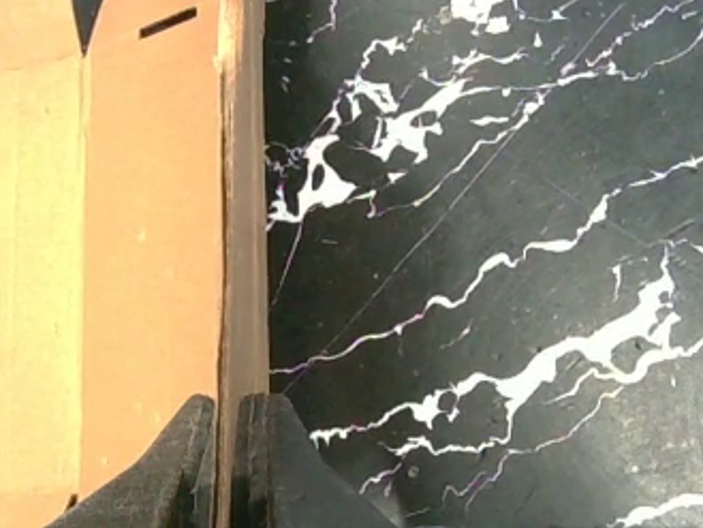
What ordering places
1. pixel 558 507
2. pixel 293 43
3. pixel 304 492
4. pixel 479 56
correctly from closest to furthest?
1. pixel 304 492
2. pixel 558 507
3. pixel 479 56
4. pixel 293 43

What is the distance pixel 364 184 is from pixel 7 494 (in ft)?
0.587

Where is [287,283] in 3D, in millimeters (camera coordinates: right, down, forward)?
(-23, 7, 303)

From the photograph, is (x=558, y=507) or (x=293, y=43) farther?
(x=293, y=43)

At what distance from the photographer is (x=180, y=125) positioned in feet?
1.023

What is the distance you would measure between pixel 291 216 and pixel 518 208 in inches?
3.16

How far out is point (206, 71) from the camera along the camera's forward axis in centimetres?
31.2

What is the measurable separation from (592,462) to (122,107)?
0.213 meters

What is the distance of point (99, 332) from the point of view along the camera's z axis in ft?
1.010

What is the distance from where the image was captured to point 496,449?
268 millimetres

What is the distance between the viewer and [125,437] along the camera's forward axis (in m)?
0.295

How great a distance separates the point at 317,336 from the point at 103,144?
11.6 cm

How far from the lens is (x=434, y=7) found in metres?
0.315

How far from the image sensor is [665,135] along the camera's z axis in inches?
11.01

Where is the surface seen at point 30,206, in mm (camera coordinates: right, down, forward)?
(-130, -23, 333)

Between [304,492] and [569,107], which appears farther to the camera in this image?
[569,107]

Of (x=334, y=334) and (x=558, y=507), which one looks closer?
(x=558, y=507)

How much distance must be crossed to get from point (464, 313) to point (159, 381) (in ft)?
0.358

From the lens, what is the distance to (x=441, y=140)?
0.301 metres

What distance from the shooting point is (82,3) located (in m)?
0.364

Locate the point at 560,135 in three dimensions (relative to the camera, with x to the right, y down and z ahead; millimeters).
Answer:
(69, -42, 289)

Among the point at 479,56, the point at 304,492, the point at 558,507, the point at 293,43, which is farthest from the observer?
the point at 293,43

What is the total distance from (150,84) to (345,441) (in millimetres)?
154
